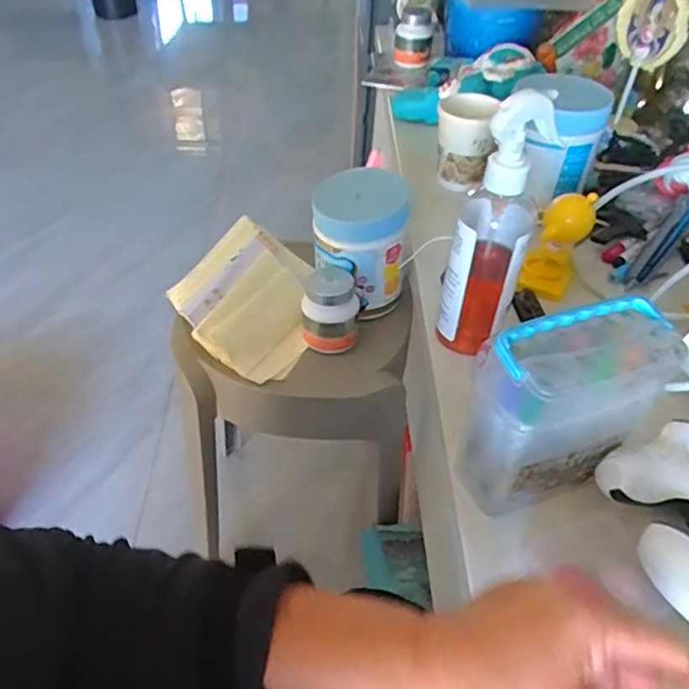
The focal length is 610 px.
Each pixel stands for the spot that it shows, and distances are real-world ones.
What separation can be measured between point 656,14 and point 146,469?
974 mm

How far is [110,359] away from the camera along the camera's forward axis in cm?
117.9

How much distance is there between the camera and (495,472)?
0.394 metres

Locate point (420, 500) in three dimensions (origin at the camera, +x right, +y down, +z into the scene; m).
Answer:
(0.091, 0.188, 0.733)

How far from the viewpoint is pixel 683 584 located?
33.9 cm

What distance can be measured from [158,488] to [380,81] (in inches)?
30.33

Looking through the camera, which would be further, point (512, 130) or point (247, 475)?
point (247, 475)

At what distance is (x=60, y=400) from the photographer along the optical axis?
1.142 metres

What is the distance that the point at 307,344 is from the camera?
2.116 feet

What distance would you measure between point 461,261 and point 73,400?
91.3cm

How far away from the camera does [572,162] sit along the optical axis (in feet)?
2.058

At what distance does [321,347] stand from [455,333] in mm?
154

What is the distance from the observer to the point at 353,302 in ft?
1.959

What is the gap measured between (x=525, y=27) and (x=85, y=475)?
38.11 inches

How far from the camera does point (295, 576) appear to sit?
0.985 feet

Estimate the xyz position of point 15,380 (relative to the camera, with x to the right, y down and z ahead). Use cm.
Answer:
(-65.2, 7.2, 117.9)

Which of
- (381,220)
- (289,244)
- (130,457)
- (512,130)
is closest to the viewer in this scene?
(512,130)

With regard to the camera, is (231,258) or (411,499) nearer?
(231,258)

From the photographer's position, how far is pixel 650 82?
0.823 m

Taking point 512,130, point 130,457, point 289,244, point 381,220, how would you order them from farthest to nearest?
1. point 130,457
2. point 289,244
3. point 381,220
4. point 512,130

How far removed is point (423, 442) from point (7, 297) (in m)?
1.025

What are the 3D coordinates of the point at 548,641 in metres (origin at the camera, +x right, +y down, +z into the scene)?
(0.084, 0.122, 0.249)
